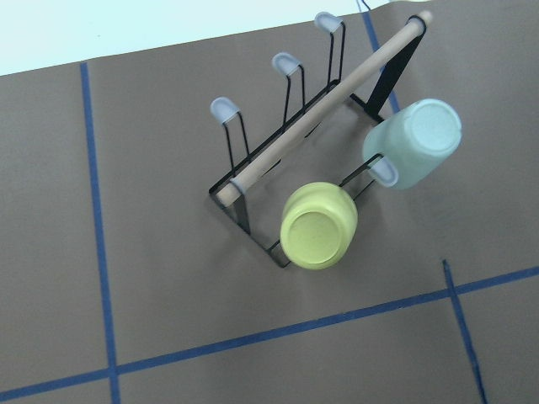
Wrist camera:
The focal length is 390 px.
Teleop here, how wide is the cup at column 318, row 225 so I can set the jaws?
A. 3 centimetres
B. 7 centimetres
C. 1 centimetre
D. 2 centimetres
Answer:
B
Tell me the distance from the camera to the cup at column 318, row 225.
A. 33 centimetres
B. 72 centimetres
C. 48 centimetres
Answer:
A
